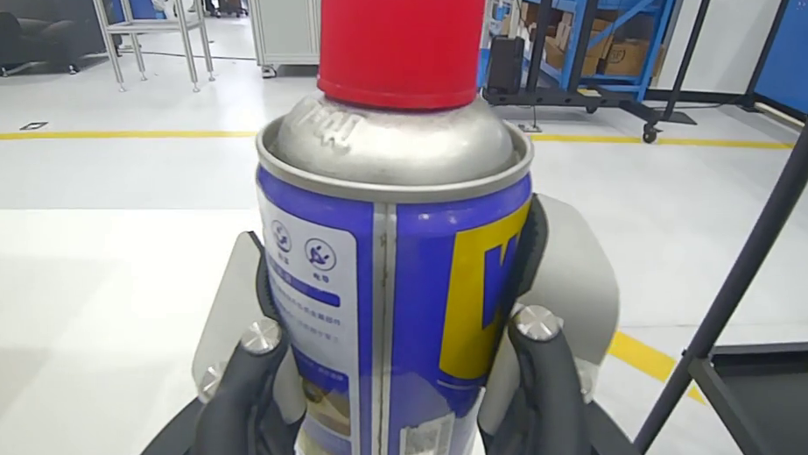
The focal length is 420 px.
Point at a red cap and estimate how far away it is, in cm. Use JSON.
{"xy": [401, 8], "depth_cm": 7.4}
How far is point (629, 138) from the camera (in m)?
2.29
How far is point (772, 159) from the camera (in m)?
2.08
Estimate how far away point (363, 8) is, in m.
0.07
